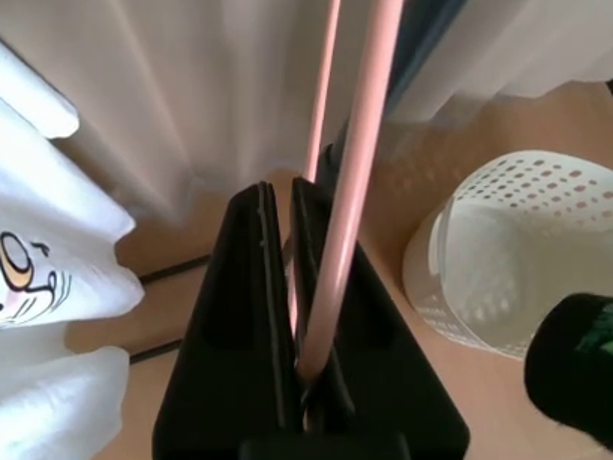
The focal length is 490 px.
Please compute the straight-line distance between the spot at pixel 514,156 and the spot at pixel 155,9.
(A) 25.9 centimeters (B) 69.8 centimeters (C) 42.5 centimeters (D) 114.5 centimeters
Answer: B
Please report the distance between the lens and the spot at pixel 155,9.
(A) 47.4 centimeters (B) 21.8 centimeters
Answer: A
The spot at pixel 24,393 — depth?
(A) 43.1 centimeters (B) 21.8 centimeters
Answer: A
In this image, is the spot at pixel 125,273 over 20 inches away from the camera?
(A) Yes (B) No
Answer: A
